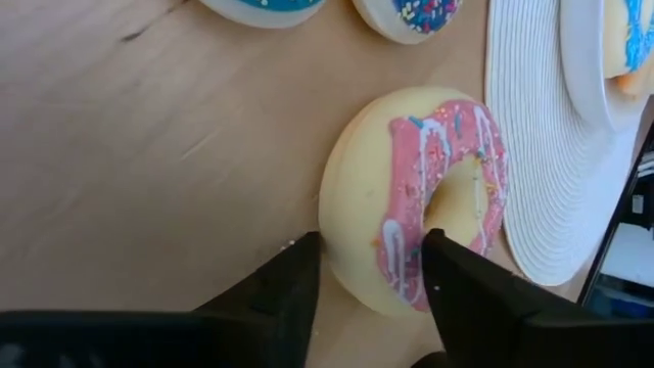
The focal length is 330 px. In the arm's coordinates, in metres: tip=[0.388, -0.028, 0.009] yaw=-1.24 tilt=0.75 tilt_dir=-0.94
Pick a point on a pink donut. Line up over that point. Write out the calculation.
Pink donut: pixel (419, 193)
Going straight down, the gripper lands at: (360, 245)
Gap right in the picture: about 0.004 m
Gap up in the picture: about 0.020 m
Picture right, in the arm's axes = (cos(yaw), sin(yaw)) = (cos(-1.24), sin(-1.24)) = (0.325, -0.946)
Picture up, in the arm's axes = (-sin(yaw), cos(yaw)) = (0.946, 0.325)
Move = gap right * picture right + gap up * picture up = 0.004 * (0.325, -0.946) + 0.020 * (0.946, 0.325) = (0.020, 0.003) m
Target = tip + move = (0.388, -0.028) + (0.020, 0.003) = (0.408, -0.025) m
Distance to move = sqrt(0.020^2 + 0.003^2) = 0.02022 m
Lined up already (within 0.02 m)? 0.02022 >= 0.02, so no
